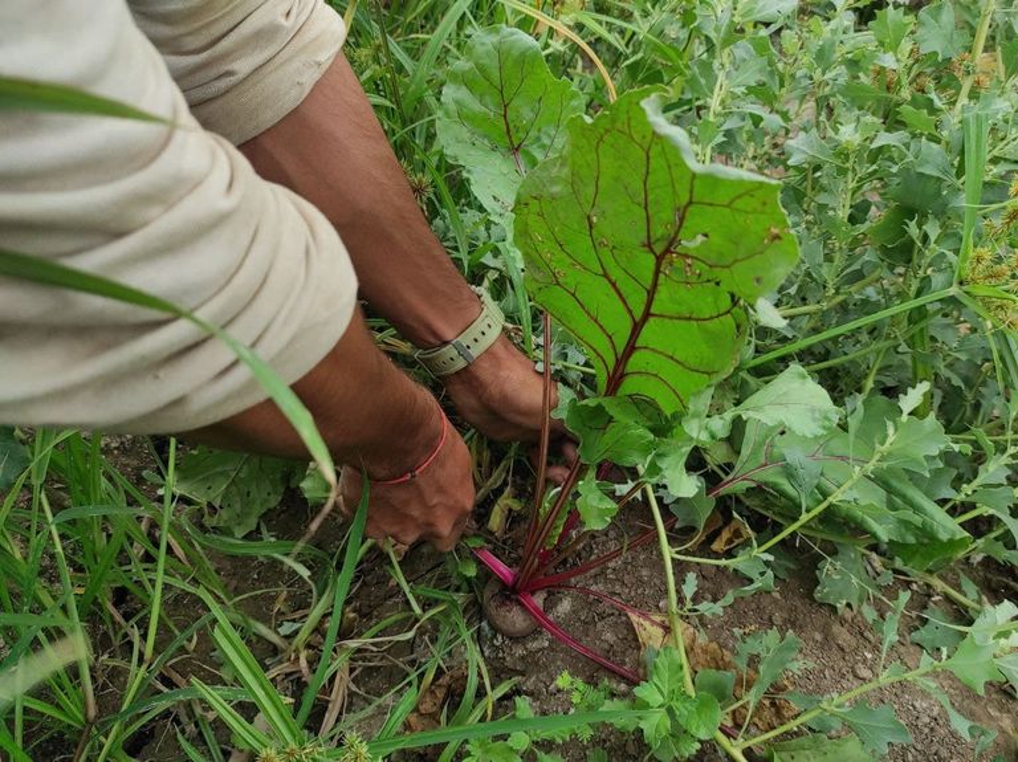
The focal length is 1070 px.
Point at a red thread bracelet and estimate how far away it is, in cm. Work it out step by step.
Location: (427, 460)
Opposite edges: (391, 484), (448, 419)
Apparent span = sqrt((448 - 391)^2 + (484 - 419)^2) = 86 px
Actual span: about 5.7 cm
Distance = focal length * actual span / apparent span = 1070 * 5.7 / 86 = 70.9 cm
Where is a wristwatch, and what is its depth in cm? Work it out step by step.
Location: (465, 341)
Opposite edges: (431, 373), (501, 310)
Apparent span = sqrt((501 - 431)^2 + (373 - 310)^2) = 94 px
Actual span: about 6.8 cm
Distance = focal length * actual span / apparent span = 1070 * 6.8 / 94 = 77.4 cm
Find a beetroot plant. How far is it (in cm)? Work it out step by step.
Location: (614, 282)
Opposite edges: (529, 39), (635, 675)
Apparent span = sqrt((635 - 529)^2 + (675 - 39)^2) = 645 px
Actual span: about 35.4 cm
Distance = focal length * actual span / apparent span = 1070 * 35.4 / 645 = 58.7 cm
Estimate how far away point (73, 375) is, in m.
0.473
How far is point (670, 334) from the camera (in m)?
0.584
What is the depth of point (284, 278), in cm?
50.6
